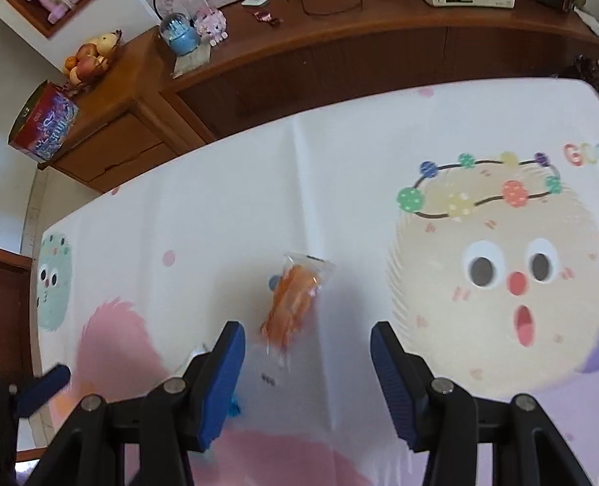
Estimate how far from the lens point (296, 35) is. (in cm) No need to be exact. 66 cm
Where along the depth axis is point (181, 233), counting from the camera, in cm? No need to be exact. 21 cm
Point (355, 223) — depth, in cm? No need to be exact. 18 cm
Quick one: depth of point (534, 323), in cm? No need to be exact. 13 cm
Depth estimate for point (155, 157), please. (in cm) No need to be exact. 87 cm
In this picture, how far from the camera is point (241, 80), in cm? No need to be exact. 79 cm
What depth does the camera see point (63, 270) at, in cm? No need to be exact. 25 cm
